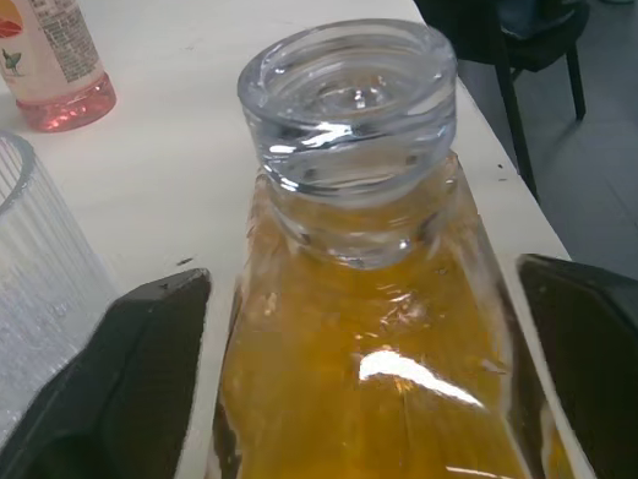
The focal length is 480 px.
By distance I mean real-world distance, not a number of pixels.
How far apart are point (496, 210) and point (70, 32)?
273 millimetres

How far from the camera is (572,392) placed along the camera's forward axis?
8.2 cm

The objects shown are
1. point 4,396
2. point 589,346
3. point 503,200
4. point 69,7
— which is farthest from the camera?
point 69,7

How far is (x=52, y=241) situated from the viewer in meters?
0.117

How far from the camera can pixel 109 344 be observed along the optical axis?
0.066m

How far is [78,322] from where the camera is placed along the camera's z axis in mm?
129

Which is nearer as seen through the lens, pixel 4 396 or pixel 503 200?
pixel 4 396

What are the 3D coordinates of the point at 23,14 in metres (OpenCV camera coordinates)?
(-0.170, -0.130, 0.272)

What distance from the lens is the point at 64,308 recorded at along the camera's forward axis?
0.403 feet

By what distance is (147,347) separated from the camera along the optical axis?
2.68 inches

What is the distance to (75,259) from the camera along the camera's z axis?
12.9 centimetres

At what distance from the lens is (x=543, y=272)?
0.090m

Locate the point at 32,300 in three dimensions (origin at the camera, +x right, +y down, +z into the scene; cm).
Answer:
(-6.7, 1.4, 11.3)

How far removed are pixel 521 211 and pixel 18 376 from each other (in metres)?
0.194

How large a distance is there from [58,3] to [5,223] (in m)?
0.245

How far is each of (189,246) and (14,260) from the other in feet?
0.356

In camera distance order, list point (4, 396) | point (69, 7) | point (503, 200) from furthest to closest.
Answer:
point (69, 7), point (503, 200), point (4, 396)

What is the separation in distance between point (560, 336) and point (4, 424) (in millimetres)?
128

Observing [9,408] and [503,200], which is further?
[503,200]

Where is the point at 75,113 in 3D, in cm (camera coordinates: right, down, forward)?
(-16.0, -8.3, 31.3)

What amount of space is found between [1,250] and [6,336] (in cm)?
2.1

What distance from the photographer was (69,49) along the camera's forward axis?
0.296 m

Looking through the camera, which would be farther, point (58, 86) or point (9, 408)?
point (58, 86)
